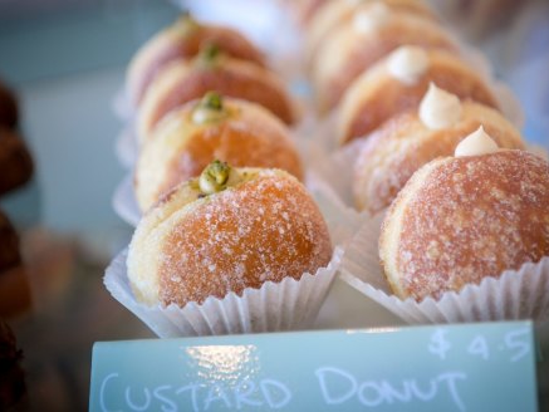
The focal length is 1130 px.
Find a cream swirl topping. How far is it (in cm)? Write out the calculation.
Position in the image: (476, 145)
Endpoints: (455, 150), (494, 141)
Size in the image = sqrt((494 - 455)**2 + (150 - 141)**2) = 40 px
Real size ~ 1.6 cm
Distance from the camera = focal length * real size / size in the image = 1130 * 1.6 / 40 = 45.2 cm
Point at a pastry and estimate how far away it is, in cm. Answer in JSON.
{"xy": [479, 220], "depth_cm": 43.8}
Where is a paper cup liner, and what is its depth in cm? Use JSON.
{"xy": [489, 293], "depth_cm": 44.3}
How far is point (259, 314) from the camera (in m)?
0.478
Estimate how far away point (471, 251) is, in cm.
43.9
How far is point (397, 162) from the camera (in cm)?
52.6
